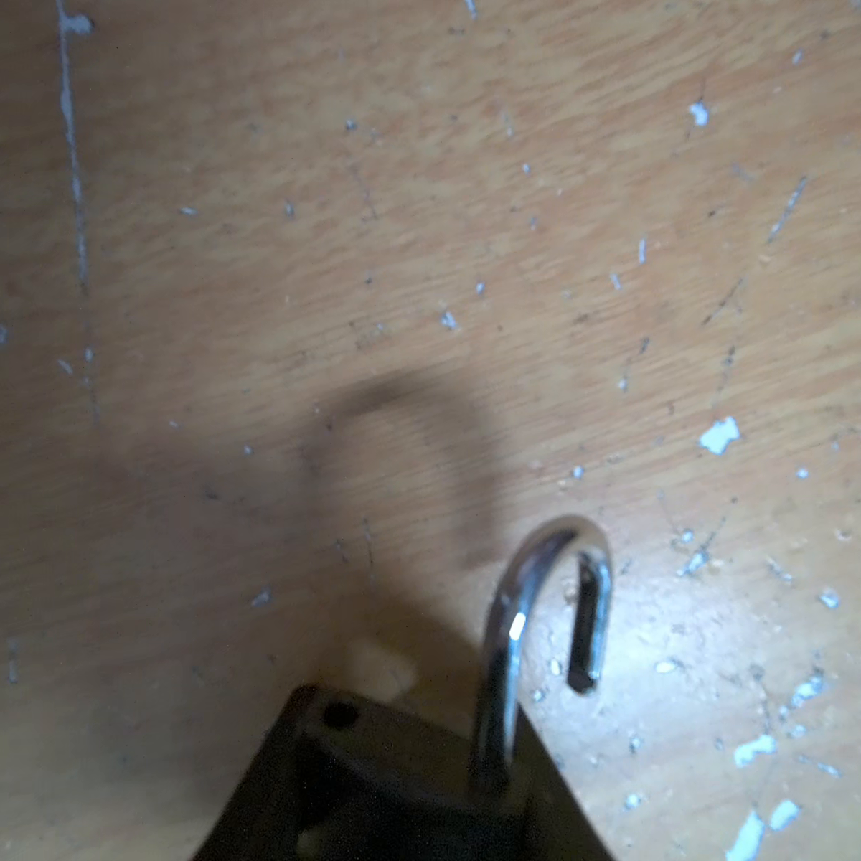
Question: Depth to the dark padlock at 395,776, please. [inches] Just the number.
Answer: 2.7

